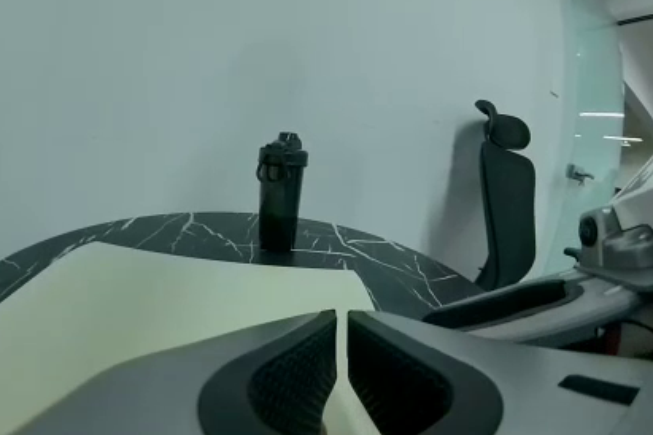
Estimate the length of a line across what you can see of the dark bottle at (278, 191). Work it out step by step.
Physical size ≈ 6.6 cm
Edge pixels: (260, 189), (299, 195)
Size in the image = √((299 − 260)² + (195 − 189)²) = 39 px
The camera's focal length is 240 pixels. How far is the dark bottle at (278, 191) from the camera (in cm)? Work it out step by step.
Distance from the camera = focal length × physical size ÷ size in the image = 240 × 6.6 ÷ 39 = 40.6 cm
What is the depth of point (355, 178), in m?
0.85
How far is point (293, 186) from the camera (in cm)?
39.4
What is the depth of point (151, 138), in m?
0.65
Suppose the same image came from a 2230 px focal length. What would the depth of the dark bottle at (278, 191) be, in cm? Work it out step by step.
Distance from the camera = focal length × physical size ÷ size in the image = 2230 × 6.6 ÷ 39 = 377.4 cm
